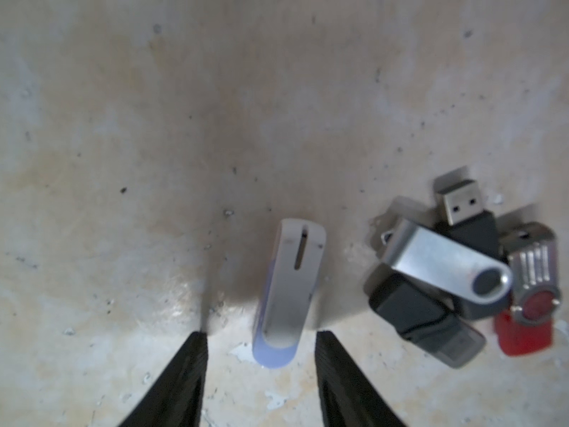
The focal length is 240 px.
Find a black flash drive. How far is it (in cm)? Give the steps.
Pixel: (424, 321)
Edges: (412, 342), (440, 301)
Span in pixels = sqrt((440 - 412)^2 + (342 - 301)^2) = 50 px
Physical span: about 1.9 cm
Depth = focal length * physical span / span in pixels = 240 * 1.9 / 50 = 9.1 cm
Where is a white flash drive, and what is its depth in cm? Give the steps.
Pixel: (301, 236)
Edges: (271, 368), (305, 220)
Span in pixels = sqrt((305 - 271)^2 + (368 - 220)^2) = 152 px
Physical span: about 5.8 cm
Depth = focal length * physical span / span in pixels = 240 * 5.8 / 152 = 9.2 cm
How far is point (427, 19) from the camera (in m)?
0.07
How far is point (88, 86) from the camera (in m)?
0.07
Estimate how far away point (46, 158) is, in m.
0.08
